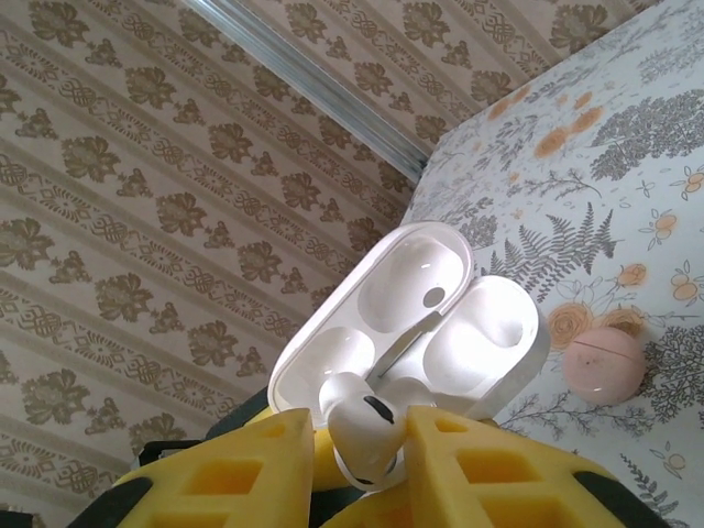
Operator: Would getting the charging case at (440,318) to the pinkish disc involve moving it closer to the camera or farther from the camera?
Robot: Farther
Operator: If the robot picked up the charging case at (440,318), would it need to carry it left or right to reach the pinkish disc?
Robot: Right
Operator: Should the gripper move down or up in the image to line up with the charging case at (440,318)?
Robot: Up
